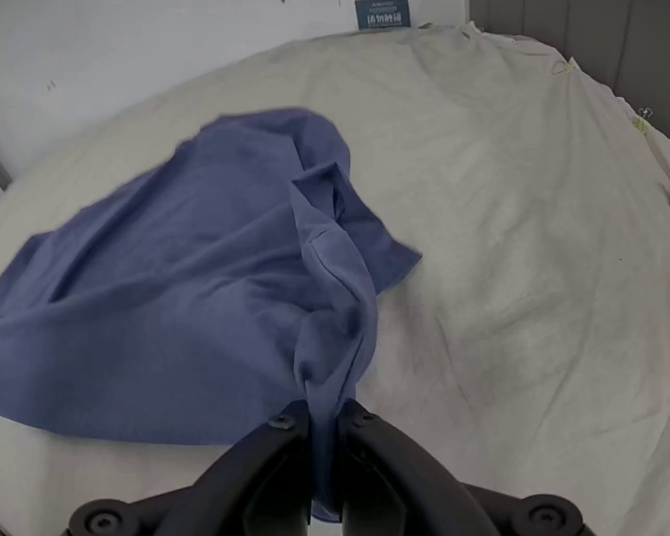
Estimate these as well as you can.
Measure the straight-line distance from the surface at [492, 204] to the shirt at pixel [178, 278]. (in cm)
Around 26.5cm.
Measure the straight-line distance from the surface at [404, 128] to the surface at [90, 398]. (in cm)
Around 40.6cm.
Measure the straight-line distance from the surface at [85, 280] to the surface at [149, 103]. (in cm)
Around 71.2cm.
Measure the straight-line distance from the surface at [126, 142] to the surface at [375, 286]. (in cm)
Around 60.3cm.
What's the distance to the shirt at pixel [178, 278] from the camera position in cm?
It's roughly 22.2cm from the lens.
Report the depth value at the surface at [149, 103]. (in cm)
Close to 67.6cm.
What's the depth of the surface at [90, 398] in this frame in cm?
Somewhere near 18.0cm.
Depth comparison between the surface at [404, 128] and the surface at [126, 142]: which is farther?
The surface at [126, 142] is further.
